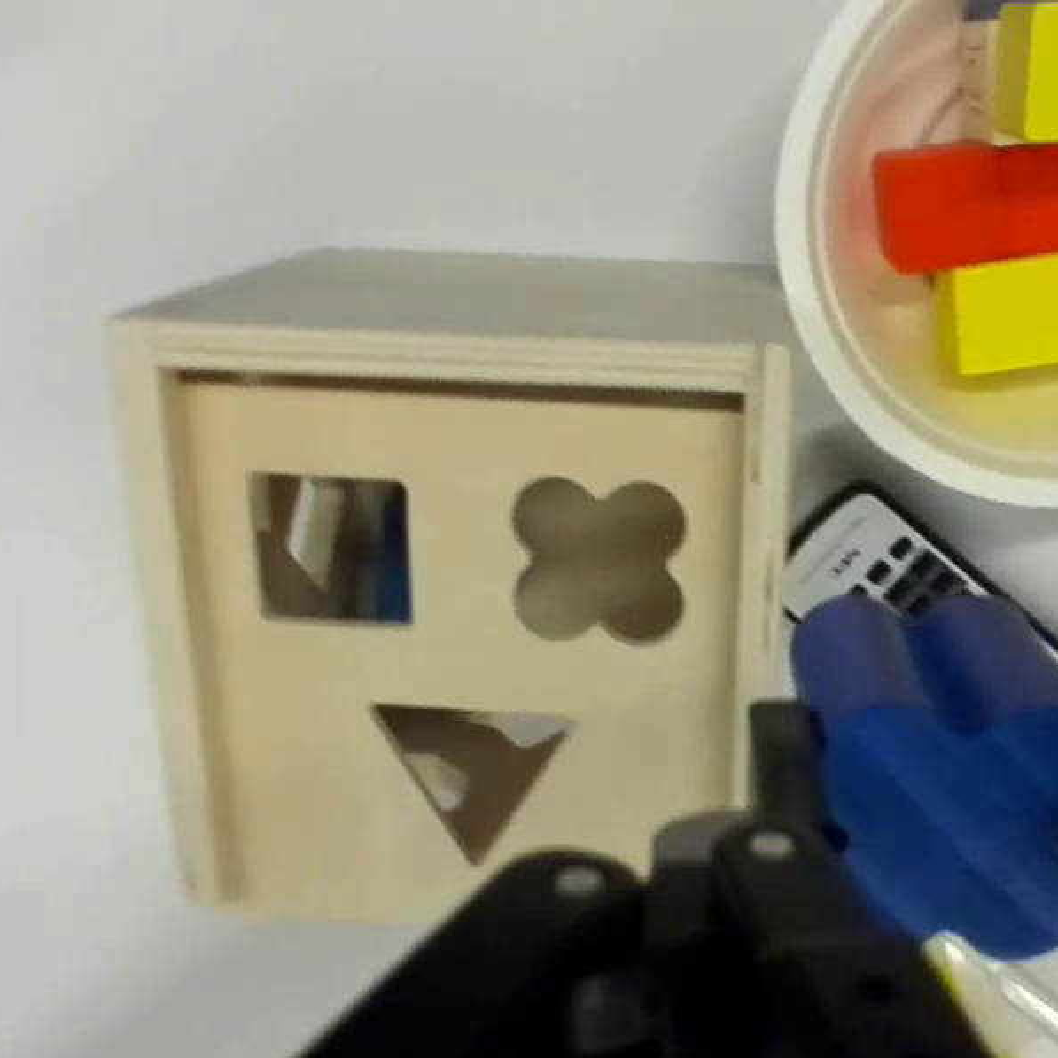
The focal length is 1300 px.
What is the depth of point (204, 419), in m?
0.28
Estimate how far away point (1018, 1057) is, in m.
0.47
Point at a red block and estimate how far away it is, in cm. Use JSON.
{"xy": [984, 201], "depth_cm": 34.3}
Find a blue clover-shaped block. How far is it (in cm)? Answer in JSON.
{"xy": [952, 720], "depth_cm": 16.0}
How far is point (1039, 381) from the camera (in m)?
0.38
